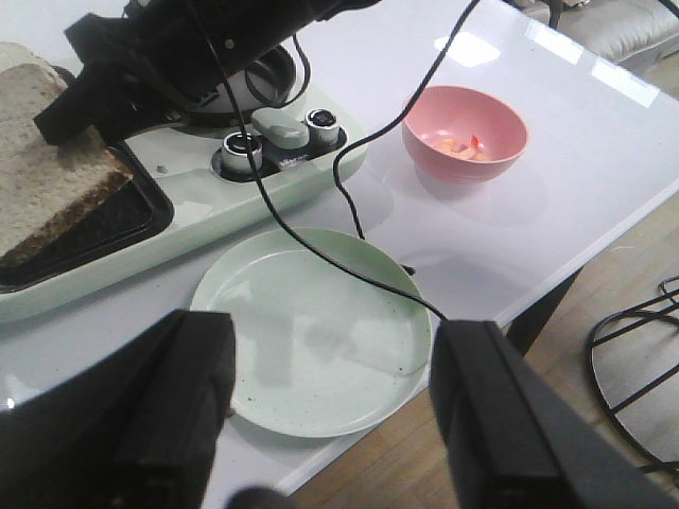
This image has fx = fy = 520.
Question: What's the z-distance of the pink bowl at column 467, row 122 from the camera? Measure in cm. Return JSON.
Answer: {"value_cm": 60.0}

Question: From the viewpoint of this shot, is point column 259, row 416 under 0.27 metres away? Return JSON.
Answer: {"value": false}

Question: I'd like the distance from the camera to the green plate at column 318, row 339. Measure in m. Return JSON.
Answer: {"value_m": 0.408}

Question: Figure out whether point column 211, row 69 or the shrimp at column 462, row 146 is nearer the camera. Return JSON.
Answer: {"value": "point column 211, row 69"}

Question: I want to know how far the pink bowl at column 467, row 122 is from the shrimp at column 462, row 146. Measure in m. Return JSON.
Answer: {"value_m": 0.034}

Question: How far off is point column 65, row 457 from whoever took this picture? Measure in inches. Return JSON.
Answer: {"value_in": 2.6}

